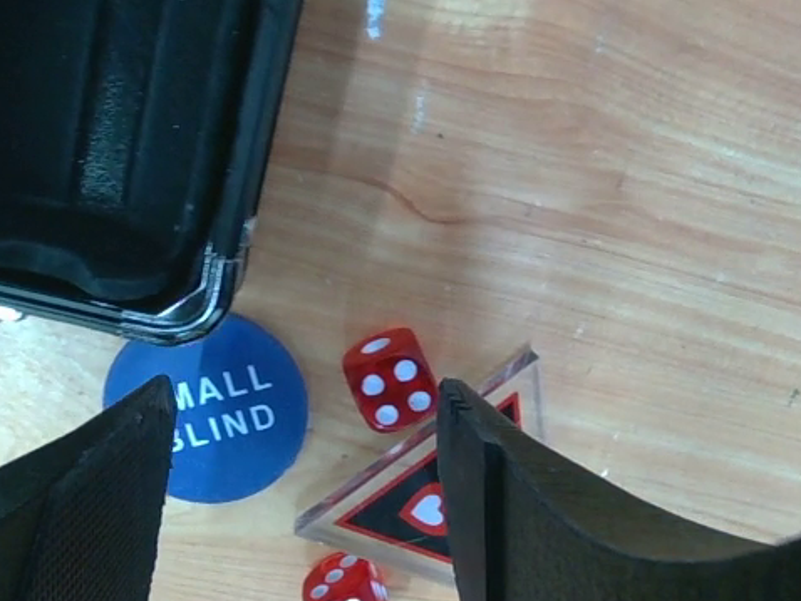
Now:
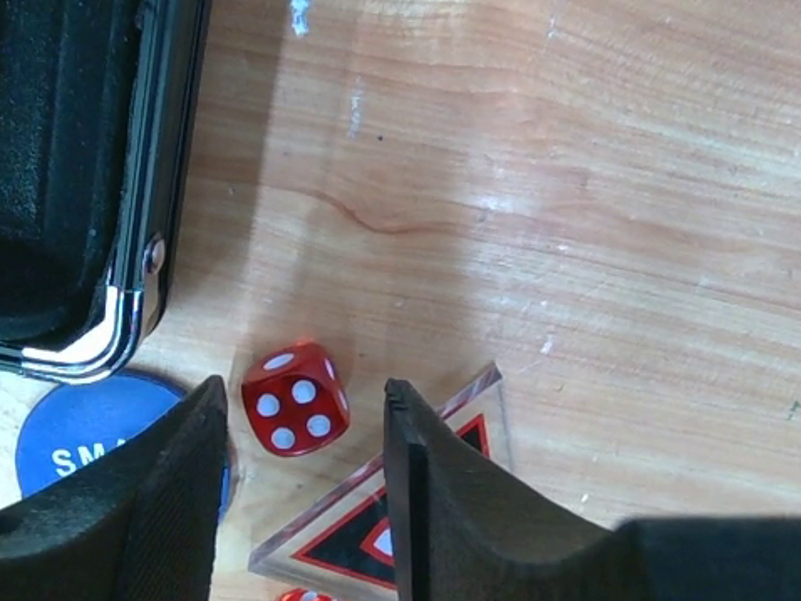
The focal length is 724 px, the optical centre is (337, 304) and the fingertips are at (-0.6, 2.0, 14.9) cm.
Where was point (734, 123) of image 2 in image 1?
[754, 137]
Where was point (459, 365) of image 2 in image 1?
[498, 346]
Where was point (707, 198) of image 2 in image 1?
[727, 203]
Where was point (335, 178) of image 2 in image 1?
[398, 170]
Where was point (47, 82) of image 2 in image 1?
[143, 70]
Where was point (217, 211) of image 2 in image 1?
[284, 196]
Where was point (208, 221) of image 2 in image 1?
[276, 204]
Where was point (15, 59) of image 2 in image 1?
[114, 47]
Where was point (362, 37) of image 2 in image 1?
[430, 44]
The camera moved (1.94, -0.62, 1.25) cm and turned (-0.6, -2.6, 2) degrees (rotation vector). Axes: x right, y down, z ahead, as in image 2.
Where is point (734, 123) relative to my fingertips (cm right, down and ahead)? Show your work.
Same point in image 1: (754, 137)
Lens distortion: small
With the camera's turn undone = (754, 137) rotated by (0.6, 2.6, -2) degrees = (794, 109)
Parallax in x = 794 - 734 = 60 px
Pixels from centre = 794 - 337 = 457 px
Depth = (focal length * move right - pixels from centre * move ahead) / parallax = (724 * 1.94 - 457 * 1.25) / 60 = (1404.56 - 571.25) / 60 = 833.31 / 60 = 13.9 cm
Right of the camera = (x - centre x) * depth / focal length = (734 - 337) * 13.9 / 724 = 7.6 cm
Down from the camera = (y - centre y) * depth / focal length = (123 - 304) * 13.9 / 724 = -3.5 cm
From the fingertips = (right, down, depth) - fingertips = (7.6, -3.5, 13.9) - (-0.6, 2.0, 14.9) = (8.2, -5.5, -1.0) cm
Between the fingers? no
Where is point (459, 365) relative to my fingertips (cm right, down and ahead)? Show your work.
Same point in image 1: (498, 346)
Lens distortion: small
With the camera's turn undone = (498, 346) rotated by (0.6, 2.6, -2) degrees = (534, 333)
Parallax in x = 534 - 459 = 75 px
Pixels from centre = 534 - 337 = 197 px
Depth = (focal length * move right - pixels from centre * move ahead) / parallax = (724 * 1.94 - 197 * 1.25) / 75 = (1404.56 - 246.25) / 75 = 1158.31 / 75 = 15.4 cm
Right of the camera = (x - centre x) * depth / focal length = (459 - 337) * 15.4 / 724 = 2.6 cm
Down from the camera = (y - centre y) * depth / focal length = (365 - 304) * 15.4 / 724 = 1.3 cm
From the fingertips = (right, down, depth) - fingertips = (2.6, 1.3, 15.4) - (-0.6, 2.0, 14.9) = (3.2, -0.7, 0.5) cm
Between the fingers? maybe
